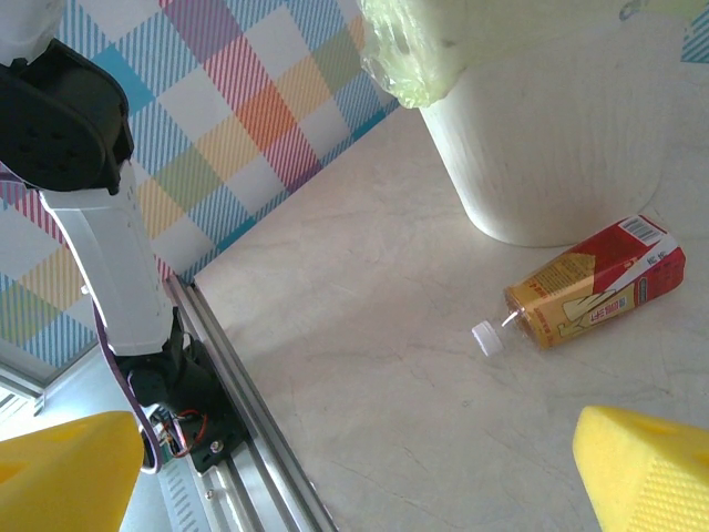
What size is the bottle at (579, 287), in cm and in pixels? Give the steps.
Real size ≈ 17.9 cm
Endpoints: (476, 337), (675, 241)
Size in the image = sqrt((675 - 476)^2 + (337 - 241)^2) = 221 px
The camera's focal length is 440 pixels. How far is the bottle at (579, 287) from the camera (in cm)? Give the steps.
Depth = focal length * real size / size in the image = 440 * 17.9 / 221 = 35.6 cm
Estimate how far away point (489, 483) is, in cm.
35.7
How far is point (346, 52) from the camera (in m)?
0.801
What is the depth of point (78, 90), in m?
0.294
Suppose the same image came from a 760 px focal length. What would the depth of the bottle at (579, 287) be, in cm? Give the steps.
Depth = focal length * real size / size in the image = 760 * 17.9 / 221 = 61.6 cm
